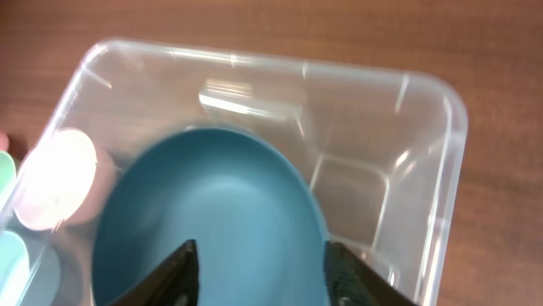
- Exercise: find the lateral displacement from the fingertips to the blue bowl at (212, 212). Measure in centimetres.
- Left 5.5 centimetres
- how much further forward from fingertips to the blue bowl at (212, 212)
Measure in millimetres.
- 145 millimetres
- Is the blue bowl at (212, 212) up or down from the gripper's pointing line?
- Down
